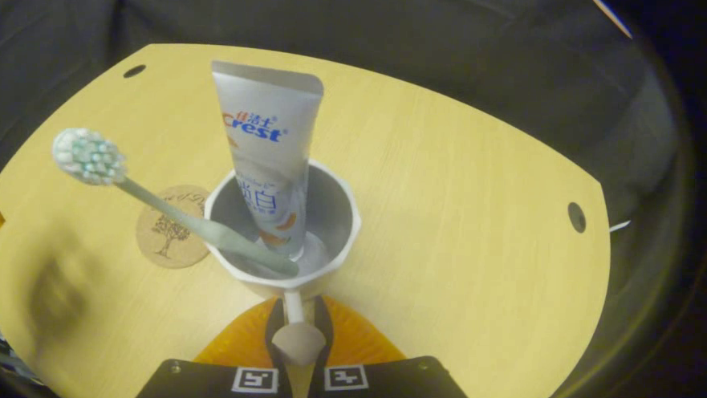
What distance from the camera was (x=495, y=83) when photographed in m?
0.39

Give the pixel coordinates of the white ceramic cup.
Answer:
(335, 230)

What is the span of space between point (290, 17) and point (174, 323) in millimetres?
596

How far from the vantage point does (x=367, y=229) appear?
246mm

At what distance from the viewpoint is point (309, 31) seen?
0.41 meters

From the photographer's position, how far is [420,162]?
0.994 feet

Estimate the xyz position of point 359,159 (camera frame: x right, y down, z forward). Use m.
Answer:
(0.008, -0.051, 0.292)

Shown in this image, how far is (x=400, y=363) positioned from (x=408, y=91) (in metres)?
0.42

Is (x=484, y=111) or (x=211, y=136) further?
(x=484, y=111)

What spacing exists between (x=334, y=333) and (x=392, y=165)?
228 mm

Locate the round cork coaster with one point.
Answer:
(174,225)

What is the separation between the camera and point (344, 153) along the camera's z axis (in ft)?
0.96

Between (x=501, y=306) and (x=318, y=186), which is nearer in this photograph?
(x=318, y=186)

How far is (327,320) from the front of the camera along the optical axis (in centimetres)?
11.4

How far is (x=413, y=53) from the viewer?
401mm

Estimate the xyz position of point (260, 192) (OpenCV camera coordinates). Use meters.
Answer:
(-0.044, -0.003, 0.116)

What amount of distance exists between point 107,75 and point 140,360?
0.72 metres

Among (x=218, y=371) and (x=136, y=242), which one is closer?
(x=218, y=371)

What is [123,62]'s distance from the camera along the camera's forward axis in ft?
1.25
